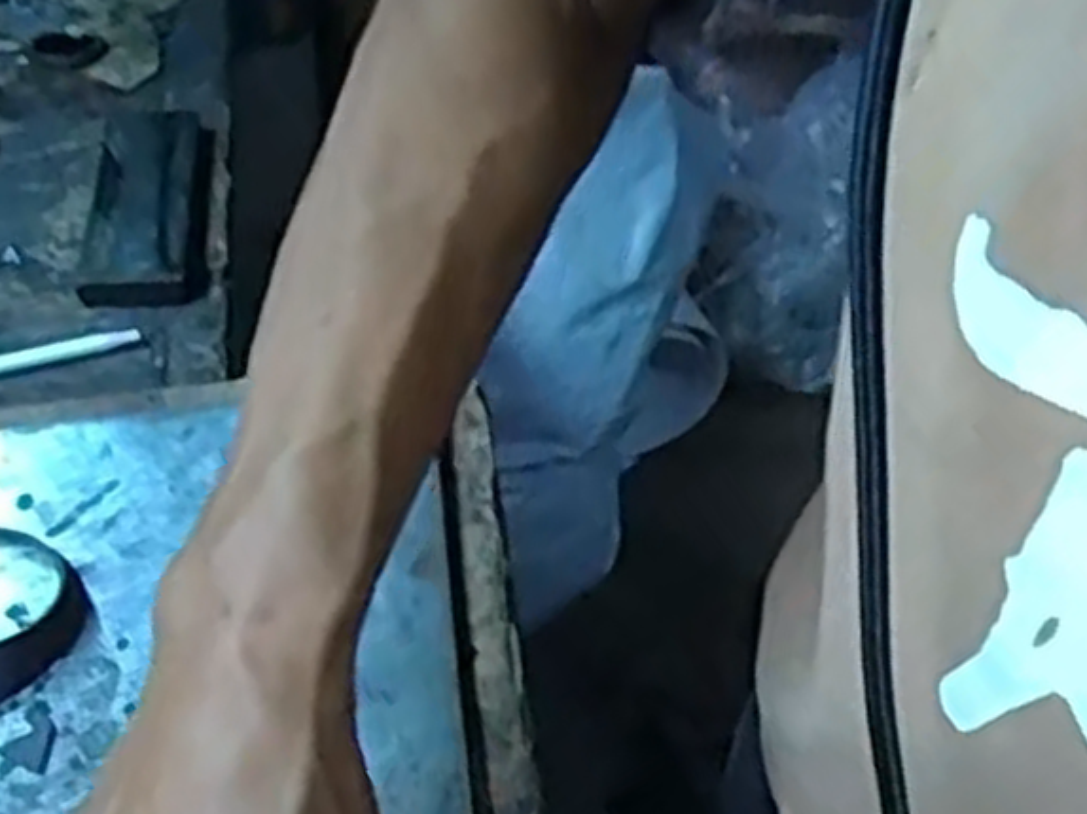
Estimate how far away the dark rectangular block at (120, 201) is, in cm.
68.8
